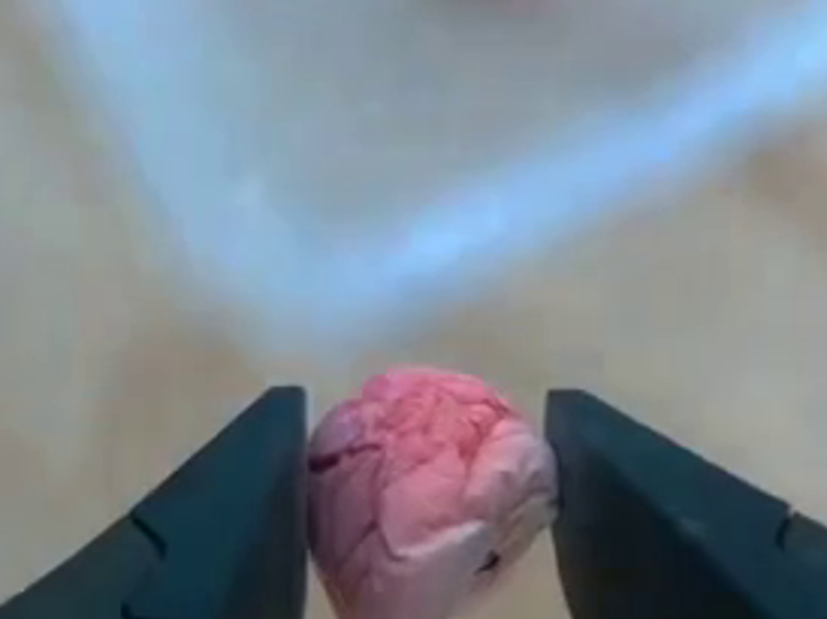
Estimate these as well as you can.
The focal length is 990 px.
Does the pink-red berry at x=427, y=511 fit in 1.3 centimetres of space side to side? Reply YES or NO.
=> NO
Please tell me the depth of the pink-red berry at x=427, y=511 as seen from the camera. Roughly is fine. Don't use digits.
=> nine centimetres
